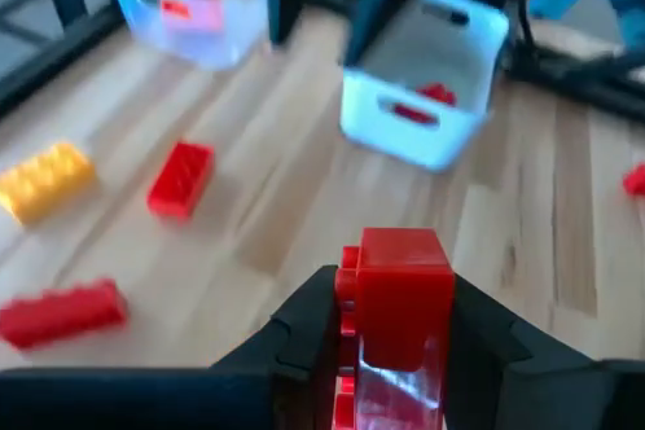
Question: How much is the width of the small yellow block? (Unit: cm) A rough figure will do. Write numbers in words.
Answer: Four centimetres.

